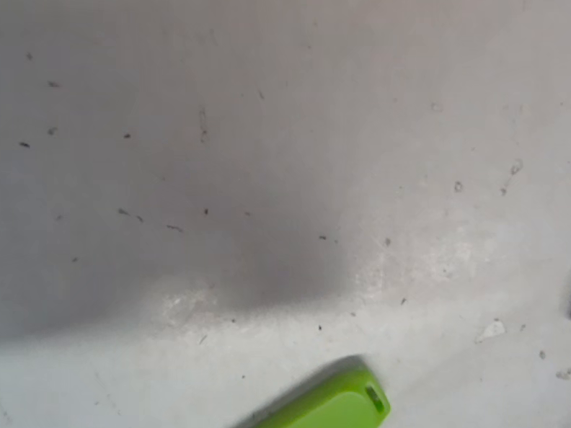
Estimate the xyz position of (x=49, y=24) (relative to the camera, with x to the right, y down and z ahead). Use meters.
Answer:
(-0.053, -0.040, 0.110)

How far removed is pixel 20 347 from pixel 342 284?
0.288 ft

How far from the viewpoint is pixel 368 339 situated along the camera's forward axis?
0.142 meters

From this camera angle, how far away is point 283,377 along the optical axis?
0.467ft

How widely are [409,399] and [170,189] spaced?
94 millimetres

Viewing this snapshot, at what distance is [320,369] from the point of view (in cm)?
14.3

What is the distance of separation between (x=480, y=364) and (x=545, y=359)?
0.072ft

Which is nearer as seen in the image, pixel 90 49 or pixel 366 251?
pixel 90 49

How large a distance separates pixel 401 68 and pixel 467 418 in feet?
0.347

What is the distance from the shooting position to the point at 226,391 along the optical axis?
0.141 meters

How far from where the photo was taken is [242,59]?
0.383 ft

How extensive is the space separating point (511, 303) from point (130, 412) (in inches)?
4.56

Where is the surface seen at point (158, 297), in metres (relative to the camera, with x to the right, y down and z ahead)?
(-0.034, 0.021, 0.131)

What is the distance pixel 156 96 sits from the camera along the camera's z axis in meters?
0.117

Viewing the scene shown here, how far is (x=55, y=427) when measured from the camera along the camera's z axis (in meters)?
0.138

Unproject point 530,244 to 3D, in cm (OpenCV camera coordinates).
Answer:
(7.1, 0.8, 14.0)

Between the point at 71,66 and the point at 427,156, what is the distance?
90 millimetres

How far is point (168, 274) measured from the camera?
0.425 ft

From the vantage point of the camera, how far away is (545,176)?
0.441 feet

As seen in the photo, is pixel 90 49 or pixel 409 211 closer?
pixel 90 49
